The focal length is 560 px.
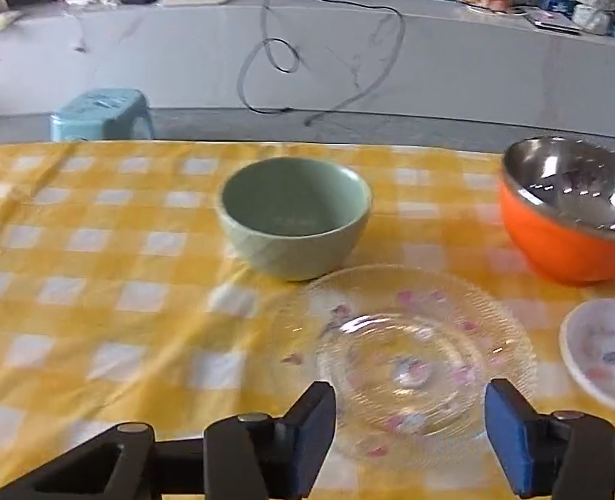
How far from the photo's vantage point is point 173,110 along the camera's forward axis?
1570mm

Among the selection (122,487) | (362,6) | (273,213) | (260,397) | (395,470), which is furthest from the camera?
(362,6)

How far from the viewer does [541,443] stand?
95mm

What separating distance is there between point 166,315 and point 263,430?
0.843ft

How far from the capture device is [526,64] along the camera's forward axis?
4.727 feet

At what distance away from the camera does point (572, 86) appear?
1.463m

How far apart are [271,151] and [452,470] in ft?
1.138

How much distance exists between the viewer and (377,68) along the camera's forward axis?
148.1cm

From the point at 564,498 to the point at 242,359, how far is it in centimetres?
26.2

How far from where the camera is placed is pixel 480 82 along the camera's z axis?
148.3cm

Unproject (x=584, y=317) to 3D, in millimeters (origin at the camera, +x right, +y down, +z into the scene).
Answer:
(178, 44, 324)

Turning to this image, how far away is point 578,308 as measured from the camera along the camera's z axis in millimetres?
325

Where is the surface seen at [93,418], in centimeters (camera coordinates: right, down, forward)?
(-12.1, 9.0, 28.1)

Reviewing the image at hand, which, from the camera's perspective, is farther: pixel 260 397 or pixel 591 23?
pixel 591 23

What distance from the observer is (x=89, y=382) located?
300mm

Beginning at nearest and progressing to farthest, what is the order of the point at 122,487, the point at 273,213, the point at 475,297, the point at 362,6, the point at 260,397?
the point at 122,487 → the point at 260,397 → the point at 475,297 → the point at 273,213 → the point at 362,6

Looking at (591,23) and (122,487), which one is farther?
(591,23)

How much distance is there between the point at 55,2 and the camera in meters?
1.582

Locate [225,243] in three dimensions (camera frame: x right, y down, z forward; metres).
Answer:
(-0.060, -0.005, 0.403)

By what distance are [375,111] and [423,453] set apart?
1.394m

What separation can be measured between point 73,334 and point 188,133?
1.199m

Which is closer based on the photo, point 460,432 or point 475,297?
point 460,432

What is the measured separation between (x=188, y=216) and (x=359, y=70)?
118.3 centimetres
